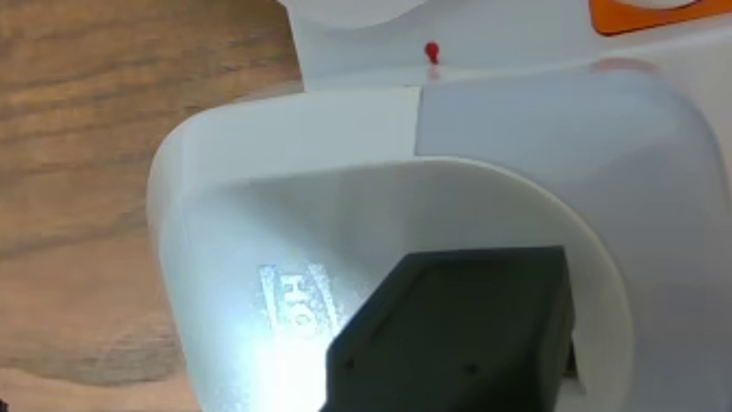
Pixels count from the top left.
[request] how far away is the white adapter located at (494,220) from the spot at pixel (105,68)
Give it in inches. Answer in a sentence.
[reply] The segment joining the spot at pixel (105,68) and the white adapter located at (494,220) has a length of 4.2 inches.
[request] how far away is the spot at pixel (181,393) from the spot at pixel (468,16)
Give it in inches. Answer in a sentence.
[reply] The segment joining the spot at pixel (468,16) and the spot at pixel (181,393) has a length of 4.6 inches.
[request] how far away is the spot at pixel (455,27) from the spot at pixel (722,274)
Give it in inches. Answer in a sentence.
[reply] The segment joining the spot at pixel (722,274) and the spot at pixel (455,27) has a length of 1.8 inches.
[request] how far away is the spot at pixel (383,233) from the spot at pixel (687,272)
Give it in inches. Answer in a sentence.
[reply] The segment joining the spot at pixel (687,272) and the spot at pixel (383,233) has a length of 1.1 inches.
